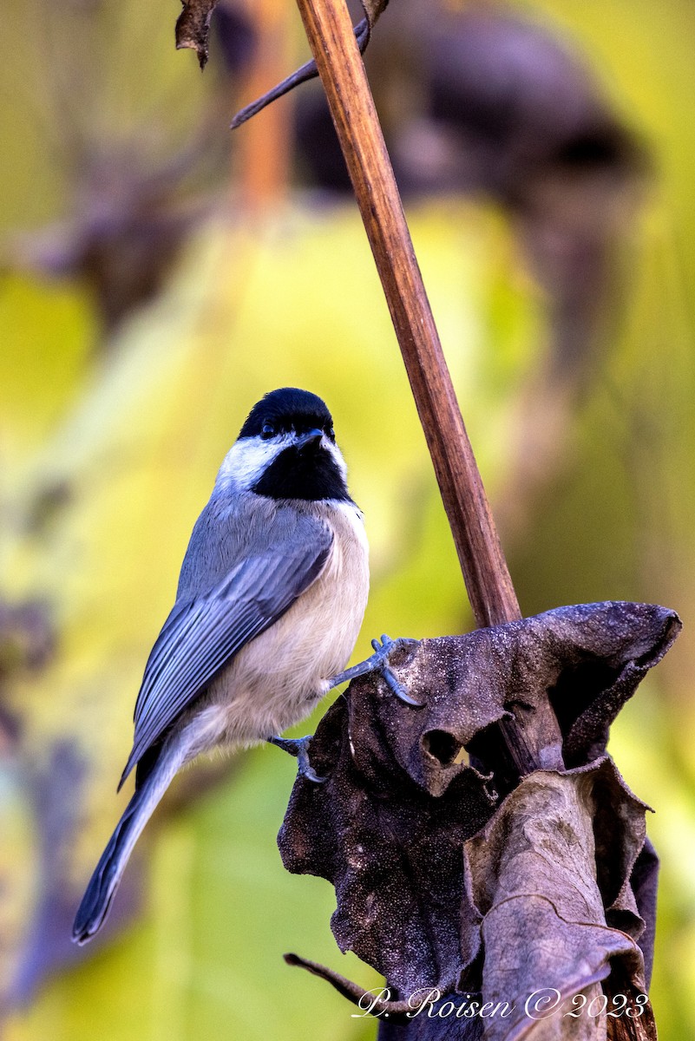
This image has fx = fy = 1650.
Quick check: how far is the surface at (180, 631) from the surface at (564, 139)?
A) 8 centimeters
B) 17 centimeters
C) 5 centimeters
D) 11 centimeters
B)
Under 86 centimeters from the camera, the chickadee at (247, 616)?
A) Yes
B) No
A)
distance from camera to the surface at (180, 631)?
A) 37 centimeters
B) 25 centimeters
A)
Let me know the depth of the surface at (512, 846).
A) 27 centimeters
B) 9 centimeters
C) 16 centimeters
A)
Quick one: depth of the surface at (564, 139)?
A) 44 centimeters
B) 86 centimeters
C) 22 centimeters
A)
Report the depth value at the surface at (662, 369).
A) 77 centimeters
B) 43 centimeters
C) 24 centimeters
B)
how far the chickadee at (247, 616) from the surface at (512, 846)
A) 12 centimeters
B) 2 centimeters
C) 6 centimeters
D) 3 centimeters
A)
